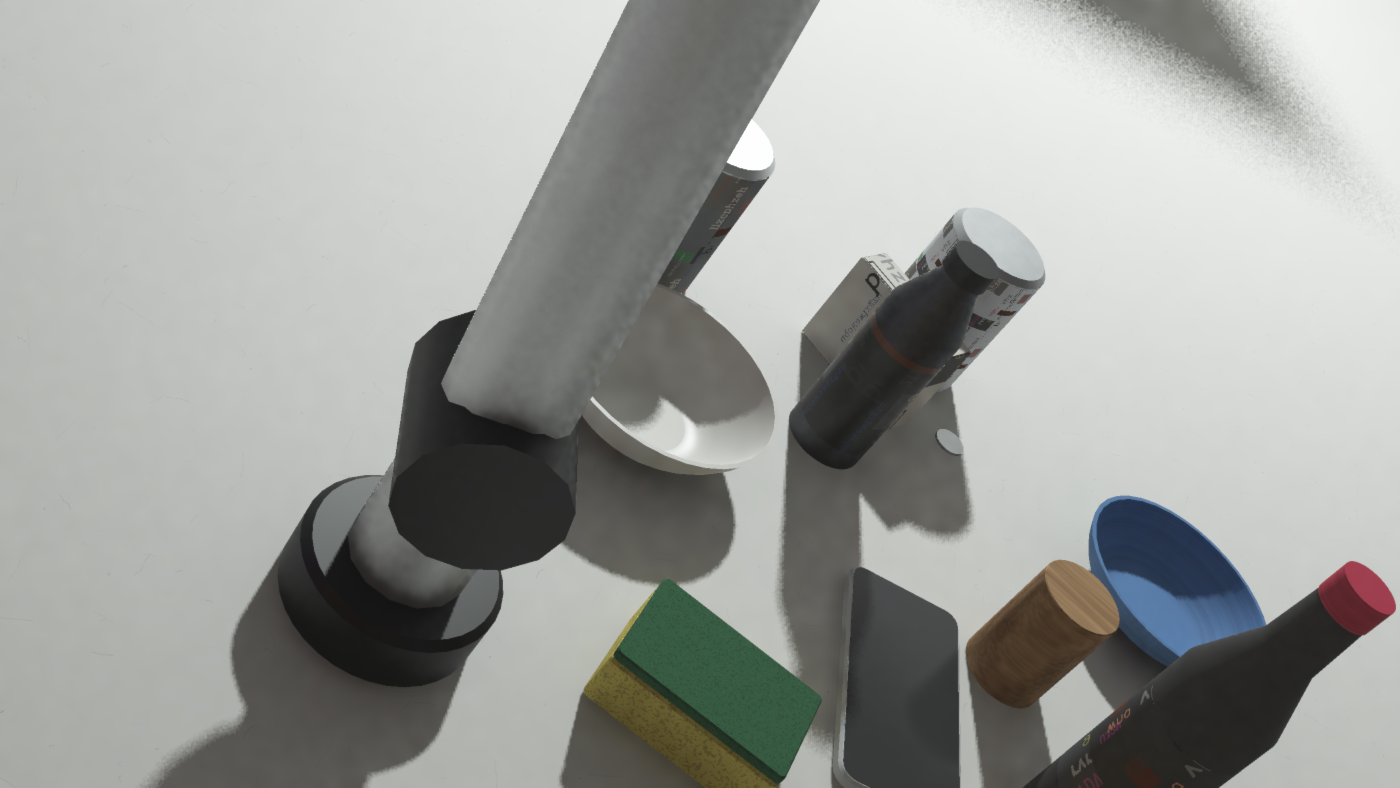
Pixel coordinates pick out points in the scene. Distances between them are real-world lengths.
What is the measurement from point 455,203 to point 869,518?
1.021ft

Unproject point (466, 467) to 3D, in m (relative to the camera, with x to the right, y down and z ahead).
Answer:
(-0.091, 0.029, 0.655)

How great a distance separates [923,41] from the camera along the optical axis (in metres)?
1.552

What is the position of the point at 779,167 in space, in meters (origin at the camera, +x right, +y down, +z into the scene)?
(0.059, -0.168, 1.245)

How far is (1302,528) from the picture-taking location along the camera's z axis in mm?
1298

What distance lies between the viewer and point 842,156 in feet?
4.299

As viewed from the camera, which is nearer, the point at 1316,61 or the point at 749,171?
the point at 749,171

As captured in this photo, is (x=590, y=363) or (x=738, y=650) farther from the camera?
(x=738, y=650)

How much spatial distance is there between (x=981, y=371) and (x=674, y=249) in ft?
2.029

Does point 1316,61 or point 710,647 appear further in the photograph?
point 1316,61

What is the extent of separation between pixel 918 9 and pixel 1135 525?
660 millimetres

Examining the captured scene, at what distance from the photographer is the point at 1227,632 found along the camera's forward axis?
1106mm

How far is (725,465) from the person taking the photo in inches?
35.53

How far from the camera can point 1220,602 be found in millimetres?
1122

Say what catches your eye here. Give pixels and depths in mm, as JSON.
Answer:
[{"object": "cylinder", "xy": [1042, 634], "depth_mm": 926}, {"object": "phone", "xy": [896, 689], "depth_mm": 904}]

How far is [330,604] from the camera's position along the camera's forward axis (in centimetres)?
71.1

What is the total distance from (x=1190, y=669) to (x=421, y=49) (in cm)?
61.9

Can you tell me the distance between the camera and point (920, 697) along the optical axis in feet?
2.986
